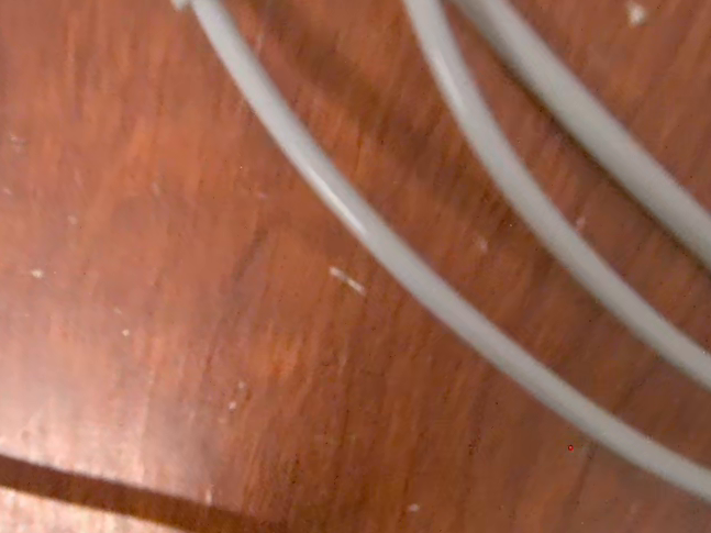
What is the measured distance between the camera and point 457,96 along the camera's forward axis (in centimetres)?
7.9

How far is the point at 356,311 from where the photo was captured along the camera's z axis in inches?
3.52

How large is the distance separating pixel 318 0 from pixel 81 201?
1.36 inches

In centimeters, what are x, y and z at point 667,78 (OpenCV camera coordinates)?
(3.3, -1.8, 8.5)

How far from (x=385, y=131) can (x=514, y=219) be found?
18mm

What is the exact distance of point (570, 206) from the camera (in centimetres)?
8.7

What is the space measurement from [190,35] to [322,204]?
0.023 metres

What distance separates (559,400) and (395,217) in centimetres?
2.7

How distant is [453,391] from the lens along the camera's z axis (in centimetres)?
9.2

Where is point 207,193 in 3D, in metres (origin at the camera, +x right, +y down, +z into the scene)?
(-0.018, -0.008, 0.086)

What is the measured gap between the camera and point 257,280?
0.290ft

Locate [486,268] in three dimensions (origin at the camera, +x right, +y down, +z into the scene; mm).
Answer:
(15, 1, 88)

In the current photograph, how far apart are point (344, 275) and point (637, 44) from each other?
0.127 feet

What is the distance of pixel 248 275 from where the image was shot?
3.48 inches

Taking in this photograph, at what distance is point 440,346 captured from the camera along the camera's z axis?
90 millimetres

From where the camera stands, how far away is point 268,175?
0.086 meters

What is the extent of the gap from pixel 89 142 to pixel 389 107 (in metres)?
0.035

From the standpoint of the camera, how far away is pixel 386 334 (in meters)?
0.090
